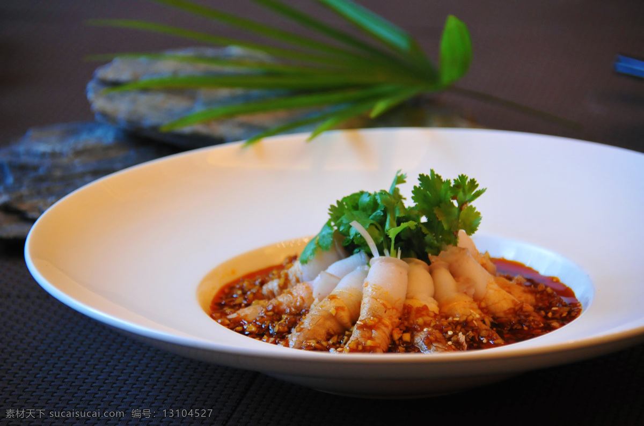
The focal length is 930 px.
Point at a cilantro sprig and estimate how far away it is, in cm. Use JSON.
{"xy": [403, 219], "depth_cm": 32.5}
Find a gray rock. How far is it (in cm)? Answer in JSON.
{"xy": [193, 101], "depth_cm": 57.2}
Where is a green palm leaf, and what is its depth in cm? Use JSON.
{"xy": [280, 104], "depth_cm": 46.3}
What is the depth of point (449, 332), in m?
0.308
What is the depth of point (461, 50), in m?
0.455
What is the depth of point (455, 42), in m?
0.452
